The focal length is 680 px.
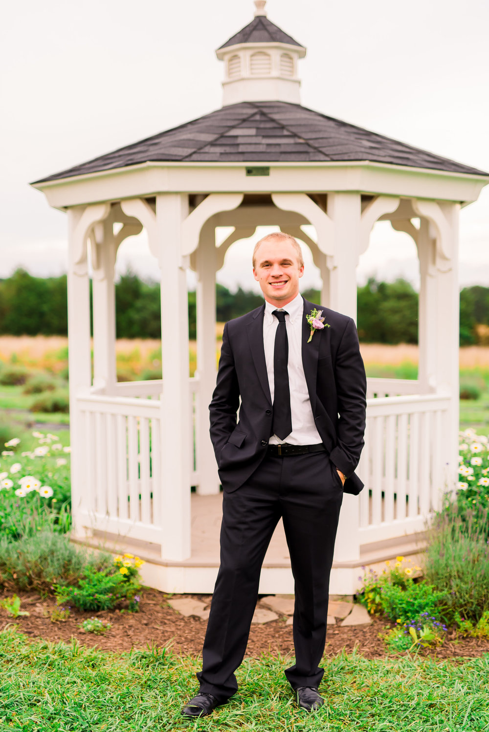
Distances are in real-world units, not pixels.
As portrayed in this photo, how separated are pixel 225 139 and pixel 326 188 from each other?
0.80 meters

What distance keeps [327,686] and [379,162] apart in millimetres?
3197

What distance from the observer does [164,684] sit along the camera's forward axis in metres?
3.44

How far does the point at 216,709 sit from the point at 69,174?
3812mm

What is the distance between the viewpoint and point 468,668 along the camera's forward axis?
3703mm

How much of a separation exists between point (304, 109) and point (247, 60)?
66cm

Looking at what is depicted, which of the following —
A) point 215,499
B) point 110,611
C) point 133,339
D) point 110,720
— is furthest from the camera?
point 133,339

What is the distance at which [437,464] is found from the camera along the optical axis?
5.24m

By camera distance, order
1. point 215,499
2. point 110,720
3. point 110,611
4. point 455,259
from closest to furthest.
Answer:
point 110,720, point 110,611, point 455,259, point 215,499

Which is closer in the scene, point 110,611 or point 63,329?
point 110,611

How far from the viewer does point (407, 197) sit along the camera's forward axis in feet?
16.1

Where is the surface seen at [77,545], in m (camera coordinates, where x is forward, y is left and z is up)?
(5.26, 1.29, -1.39)

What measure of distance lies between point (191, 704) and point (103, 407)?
2.57 meters

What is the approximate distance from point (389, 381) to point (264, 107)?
2.95 m

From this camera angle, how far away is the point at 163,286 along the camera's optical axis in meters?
4.68

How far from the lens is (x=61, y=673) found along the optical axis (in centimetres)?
354

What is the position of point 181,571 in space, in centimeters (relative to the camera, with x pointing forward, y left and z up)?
(479, 44, -145)

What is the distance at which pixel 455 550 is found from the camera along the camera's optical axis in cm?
450

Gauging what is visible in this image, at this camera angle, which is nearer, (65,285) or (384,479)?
(384,479)

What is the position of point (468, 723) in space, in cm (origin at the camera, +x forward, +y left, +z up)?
(312, -103, -164)

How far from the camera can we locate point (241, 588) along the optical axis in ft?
10.3

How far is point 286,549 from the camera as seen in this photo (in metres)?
5.19

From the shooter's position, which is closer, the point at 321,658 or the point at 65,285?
the point at 321,658
